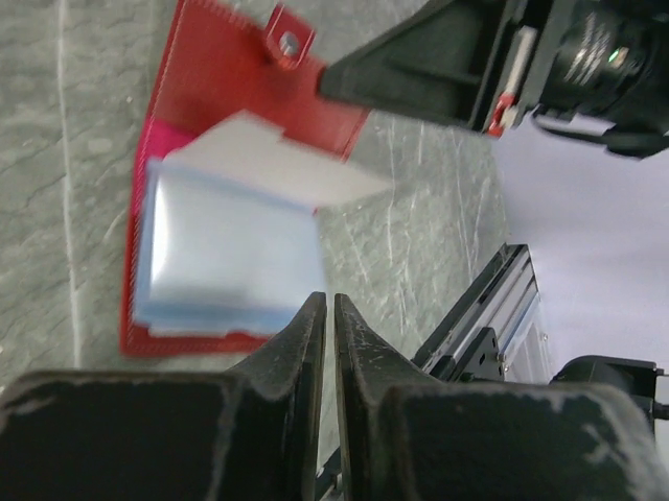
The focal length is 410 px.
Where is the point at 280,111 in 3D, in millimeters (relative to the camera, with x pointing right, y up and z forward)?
(-26, 71, 204)

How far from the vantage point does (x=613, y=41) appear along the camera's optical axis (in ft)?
0.652

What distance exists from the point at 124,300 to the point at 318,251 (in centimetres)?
10.9

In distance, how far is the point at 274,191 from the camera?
215 mm

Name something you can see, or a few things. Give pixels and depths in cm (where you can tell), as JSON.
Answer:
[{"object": "card holder", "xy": [231, 104], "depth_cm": 19.0}, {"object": "clear pockets", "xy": [225, 245]}]

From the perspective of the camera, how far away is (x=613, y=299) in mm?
535

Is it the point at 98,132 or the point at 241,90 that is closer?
the point at 98,132

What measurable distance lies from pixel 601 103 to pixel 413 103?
0.341ft

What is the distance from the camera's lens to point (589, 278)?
0.544m

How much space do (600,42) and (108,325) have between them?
0.850 feet

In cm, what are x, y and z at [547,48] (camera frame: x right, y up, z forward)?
(9.9, 9.5, 18.8)

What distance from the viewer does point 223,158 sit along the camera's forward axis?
0.180 m

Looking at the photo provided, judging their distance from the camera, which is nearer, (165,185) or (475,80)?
(165,185)

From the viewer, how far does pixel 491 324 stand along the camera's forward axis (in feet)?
1.508

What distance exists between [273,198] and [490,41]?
0.435 ft

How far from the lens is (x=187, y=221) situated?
18.2cm

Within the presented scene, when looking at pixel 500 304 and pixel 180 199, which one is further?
pixel 500 304

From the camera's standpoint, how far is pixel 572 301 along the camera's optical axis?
22.44 inches
